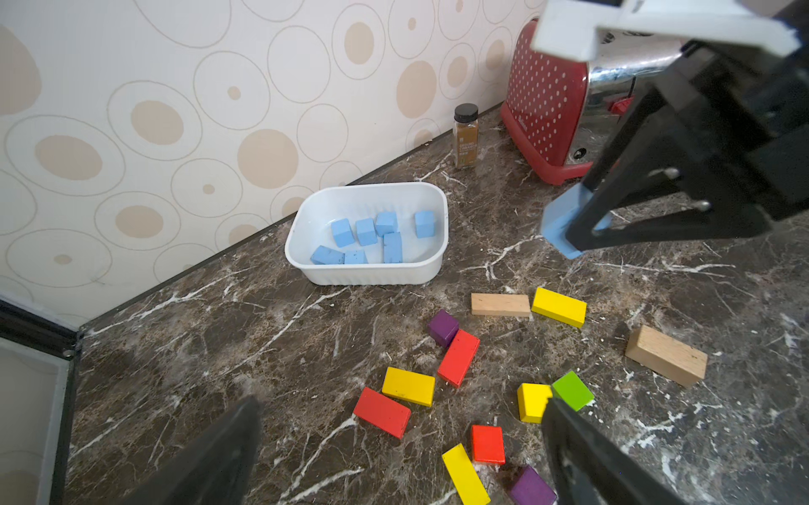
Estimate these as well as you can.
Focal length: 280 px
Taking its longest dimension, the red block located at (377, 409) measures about 6.0 cm.
